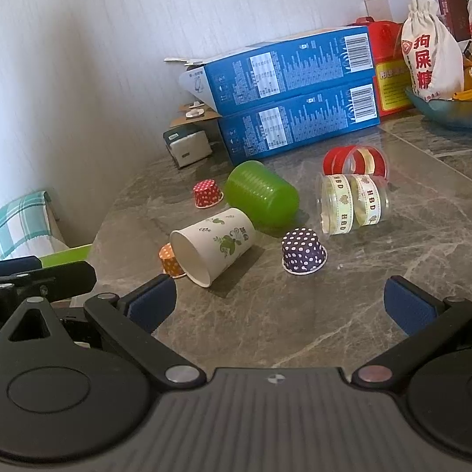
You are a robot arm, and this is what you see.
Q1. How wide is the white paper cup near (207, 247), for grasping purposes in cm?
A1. 5.8 cm

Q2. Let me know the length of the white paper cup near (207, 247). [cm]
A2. 9.7 cm

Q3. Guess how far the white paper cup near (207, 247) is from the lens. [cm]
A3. 33.3 cm

